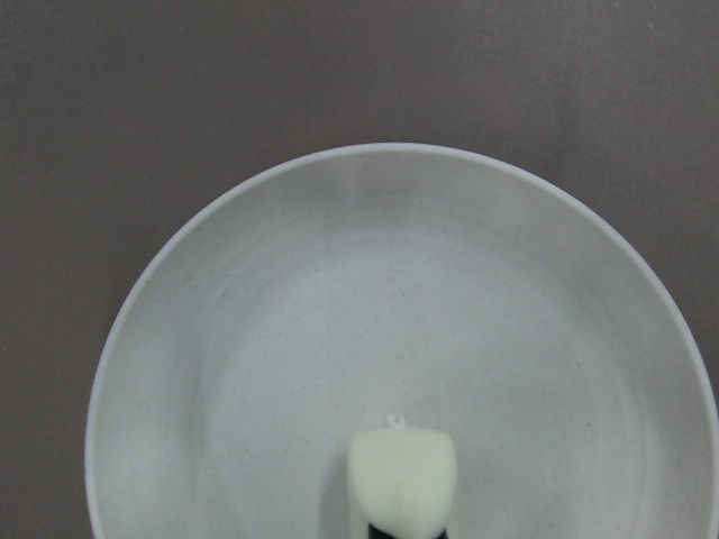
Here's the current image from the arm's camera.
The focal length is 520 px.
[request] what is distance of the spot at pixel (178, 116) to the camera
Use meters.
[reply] 0.203 meters.
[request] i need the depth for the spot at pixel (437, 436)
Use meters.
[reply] 0.156 meters.
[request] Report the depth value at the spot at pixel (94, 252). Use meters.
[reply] 0.203 meters.
